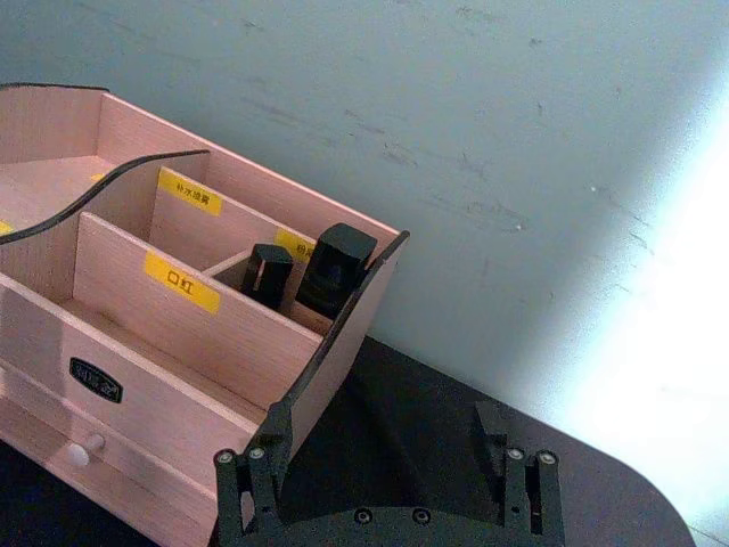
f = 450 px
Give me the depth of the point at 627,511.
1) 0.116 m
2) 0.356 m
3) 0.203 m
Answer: 2)
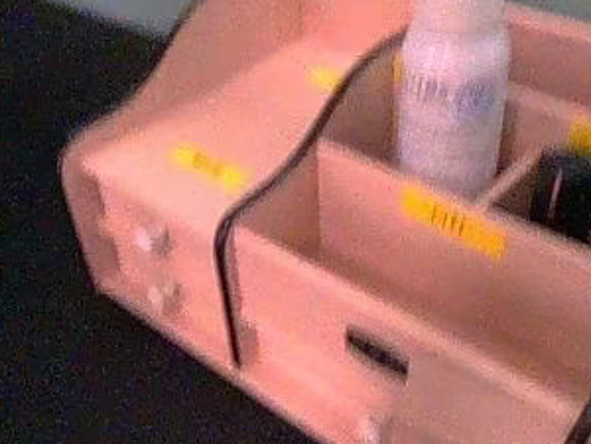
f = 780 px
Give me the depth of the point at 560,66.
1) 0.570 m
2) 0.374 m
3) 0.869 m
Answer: 2)
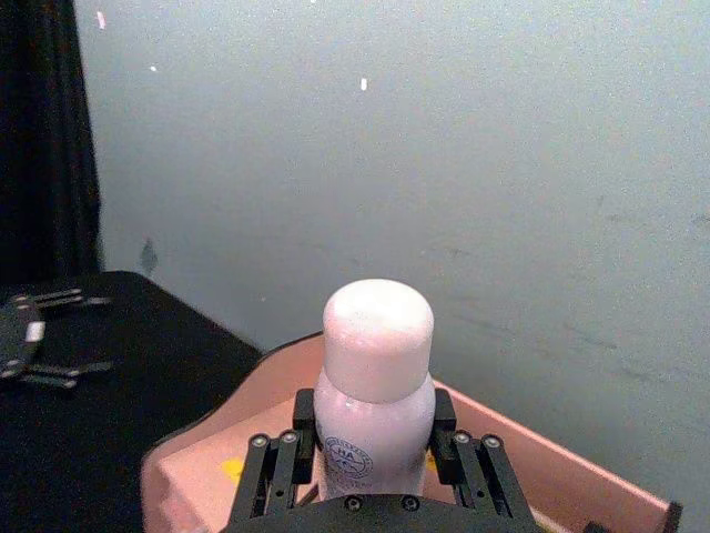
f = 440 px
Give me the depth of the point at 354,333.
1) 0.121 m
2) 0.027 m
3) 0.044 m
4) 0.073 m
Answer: 1)
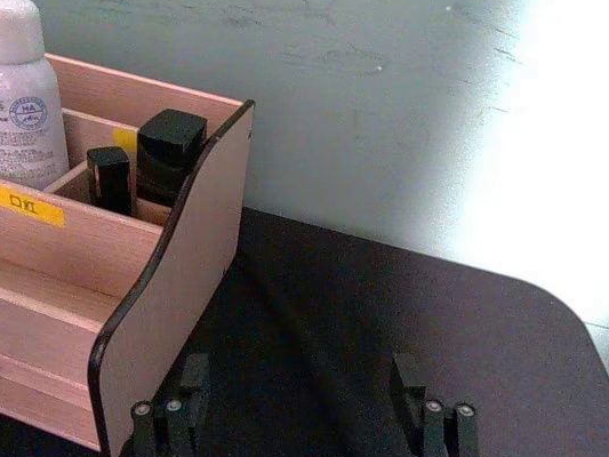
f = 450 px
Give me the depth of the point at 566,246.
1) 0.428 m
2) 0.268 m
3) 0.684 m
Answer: 1)
